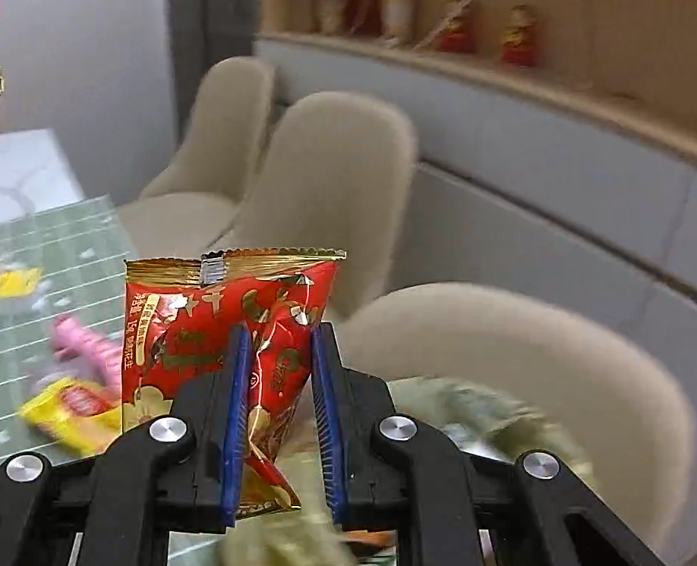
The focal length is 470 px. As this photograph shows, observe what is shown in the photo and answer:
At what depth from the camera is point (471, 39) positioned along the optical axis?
40.88 inches

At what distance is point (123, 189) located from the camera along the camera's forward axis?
2121mm

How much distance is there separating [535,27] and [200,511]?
1.128 m

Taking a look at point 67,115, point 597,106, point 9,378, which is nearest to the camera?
point 9,378

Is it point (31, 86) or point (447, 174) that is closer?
point (447, 174)

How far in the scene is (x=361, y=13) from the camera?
124.9 centimetres

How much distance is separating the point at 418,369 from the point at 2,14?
2.101 meters

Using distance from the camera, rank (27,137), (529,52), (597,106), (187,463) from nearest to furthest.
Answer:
1. (187,463)
2. (597,106)
3. (529,52)
4. (27,137)

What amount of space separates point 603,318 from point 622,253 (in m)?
0.121

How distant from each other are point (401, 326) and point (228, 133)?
1.113 m

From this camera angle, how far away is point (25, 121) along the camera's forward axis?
163.5 cm

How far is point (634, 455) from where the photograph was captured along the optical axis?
313mm

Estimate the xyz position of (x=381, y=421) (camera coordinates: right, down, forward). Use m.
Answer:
(0.006, 0.025, 0.082)

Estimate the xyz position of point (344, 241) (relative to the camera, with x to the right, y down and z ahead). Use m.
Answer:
(-0.008, -0.082, 0.932)

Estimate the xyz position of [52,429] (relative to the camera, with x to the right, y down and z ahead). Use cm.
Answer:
(-24.2, 13.4, 32.8)

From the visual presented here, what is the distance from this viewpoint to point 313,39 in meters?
1.142

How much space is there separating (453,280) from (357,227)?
0.261 m

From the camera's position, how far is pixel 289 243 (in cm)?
104.6

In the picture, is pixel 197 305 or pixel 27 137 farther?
pixel 27 137

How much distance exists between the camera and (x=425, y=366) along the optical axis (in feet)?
1.270

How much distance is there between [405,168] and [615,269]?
413mm

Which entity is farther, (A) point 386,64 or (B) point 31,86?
(B) point 31,86

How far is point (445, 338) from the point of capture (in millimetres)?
384
